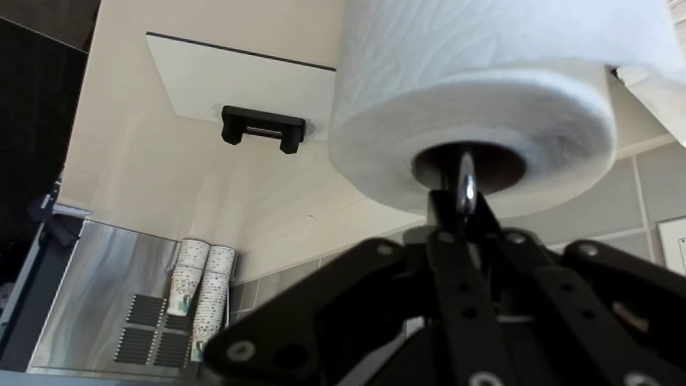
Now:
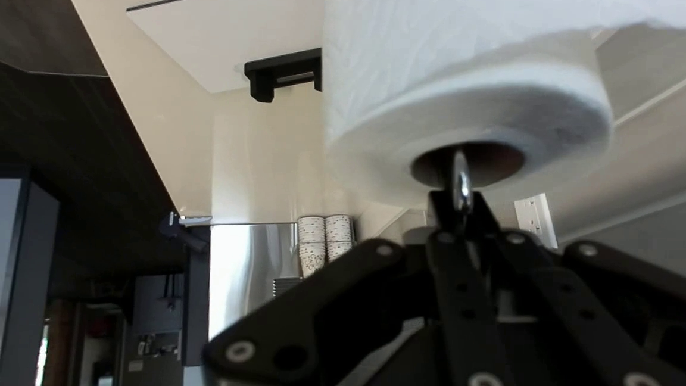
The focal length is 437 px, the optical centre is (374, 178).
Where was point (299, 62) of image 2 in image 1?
[272, 122]
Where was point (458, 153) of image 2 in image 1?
moved
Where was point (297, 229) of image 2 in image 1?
[179, 249]
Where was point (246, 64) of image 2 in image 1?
[226, 107]
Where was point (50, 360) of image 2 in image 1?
out of view
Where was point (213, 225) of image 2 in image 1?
[87, 221]
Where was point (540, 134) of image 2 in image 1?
moved
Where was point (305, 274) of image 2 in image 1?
[171, 297]
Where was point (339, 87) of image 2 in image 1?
moved
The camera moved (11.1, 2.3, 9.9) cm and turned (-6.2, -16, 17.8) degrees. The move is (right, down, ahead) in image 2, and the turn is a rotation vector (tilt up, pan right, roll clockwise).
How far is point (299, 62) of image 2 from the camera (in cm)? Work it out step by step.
Same point in image 1: (272, 122)
Lens distortion: small
With the camera's turn undone = (272, 122) rotated by (6.2, 16, -17.8) degrees = (374, 91)
Disparity in x = 374 - 299 = 75 px
Pixels from centre = 374 - 374 = 0 px
Depth = (focal length × move right - pixels from centre × move ahead) / disparity = (437 × 11.1 - 0 × 9.9) / 75 = (4850.7 - 0) / 75 = 4850.7 / 75 = 64.7 cm
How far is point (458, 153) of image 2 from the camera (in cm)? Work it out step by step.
Same point in image 1: it moved, so can't triangulate
Estimated depth ≈ 14.8 cm
